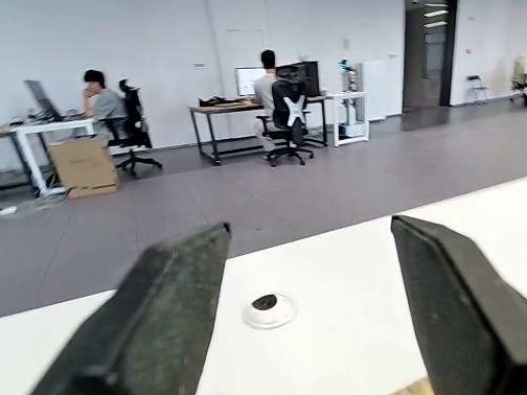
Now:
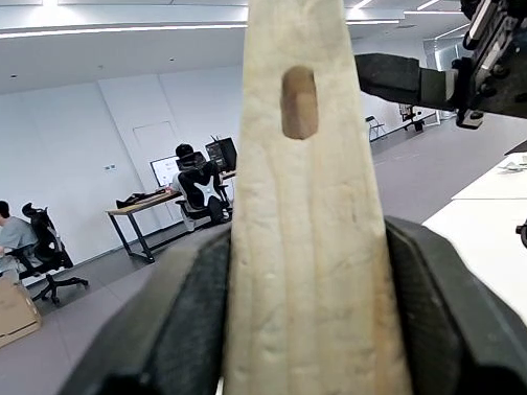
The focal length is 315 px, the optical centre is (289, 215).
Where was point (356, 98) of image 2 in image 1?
moved
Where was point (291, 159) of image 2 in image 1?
moved
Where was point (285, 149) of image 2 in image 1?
moved
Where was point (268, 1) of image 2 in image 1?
out of view
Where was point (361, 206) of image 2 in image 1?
moved
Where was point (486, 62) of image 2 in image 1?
out of view
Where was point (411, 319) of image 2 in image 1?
on the gripper
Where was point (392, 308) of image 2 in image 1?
moved
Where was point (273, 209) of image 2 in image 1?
moved
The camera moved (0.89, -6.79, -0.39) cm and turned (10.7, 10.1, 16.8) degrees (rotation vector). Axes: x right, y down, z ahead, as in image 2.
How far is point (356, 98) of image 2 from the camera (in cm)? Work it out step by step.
In image 1: it moved, so can't triangulate
Estimated depth: about 9.2 cm
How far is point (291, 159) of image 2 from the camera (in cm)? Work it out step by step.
In image 1: it moved, so can't triangulate
Estimated depth: about 8.8 cm
